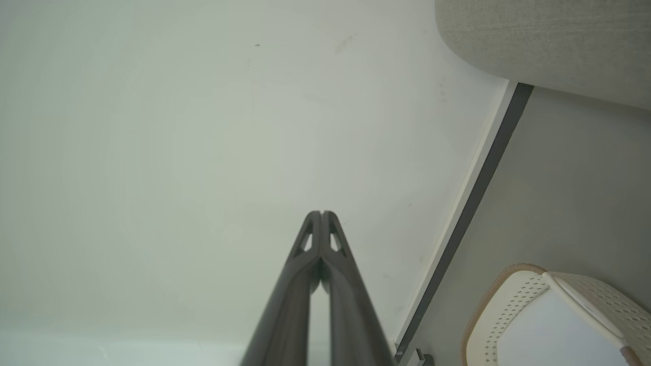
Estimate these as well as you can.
The camera sees pixel <436, 128> at a depth of 564mm.
The depth of pixel <195, 224> is 670mm.
The distance of pixel <151, 306> from pixel <498, 302> is about 990mm.
The vector from pixel <195, 224> to pixel <200, 190> has a length of 109mm.
The 3D distance between pixel <436, 128> and pixel <587, 74> comes to 387mm.
The estimated depth of pixel <125, 57> from the camera is 464mm.
From the viewpoint of this photo, pixel <151, 306> is 821mm away.
The scene depth at pixel <587, 74> is 186mm.
